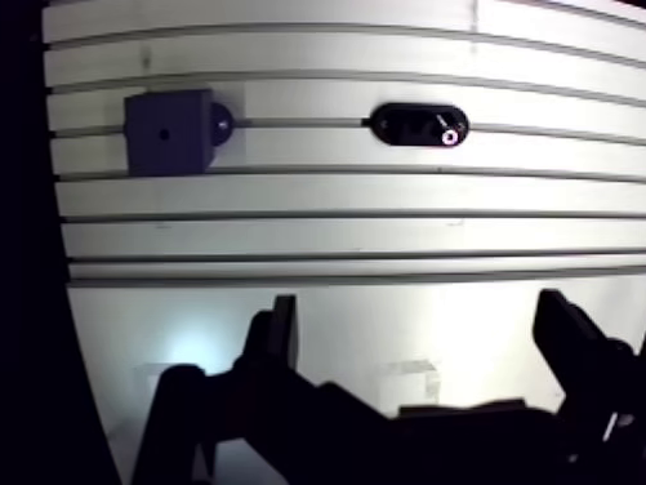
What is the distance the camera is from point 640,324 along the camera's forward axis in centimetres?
61.2

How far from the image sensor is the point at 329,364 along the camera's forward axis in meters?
0.604

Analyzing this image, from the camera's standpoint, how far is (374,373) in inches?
23.88

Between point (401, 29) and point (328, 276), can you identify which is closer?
point (401, 29)

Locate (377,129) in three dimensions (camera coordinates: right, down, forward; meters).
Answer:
(0.056, -0.117, 0.502)

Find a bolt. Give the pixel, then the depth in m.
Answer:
(448, 134), 0.500 m

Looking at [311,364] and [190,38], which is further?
[311,364]

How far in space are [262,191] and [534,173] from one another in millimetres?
316

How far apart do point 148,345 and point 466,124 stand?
1.467 feet

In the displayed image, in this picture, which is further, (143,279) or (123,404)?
(123,404)

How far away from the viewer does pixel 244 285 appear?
1.814 ft

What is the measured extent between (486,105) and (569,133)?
11.8 cm

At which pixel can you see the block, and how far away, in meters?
(168, 130), 0.430 meters

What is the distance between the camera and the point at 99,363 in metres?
0.572

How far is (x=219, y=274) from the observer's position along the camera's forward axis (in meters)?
0.556

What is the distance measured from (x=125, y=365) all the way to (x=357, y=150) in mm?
385

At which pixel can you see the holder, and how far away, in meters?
(419, 124), 0.500 meters

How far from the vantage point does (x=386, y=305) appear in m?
0.574

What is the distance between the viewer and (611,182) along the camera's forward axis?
551 mm

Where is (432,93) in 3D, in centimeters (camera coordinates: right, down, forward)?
(11.6, -15.9, 50.2)
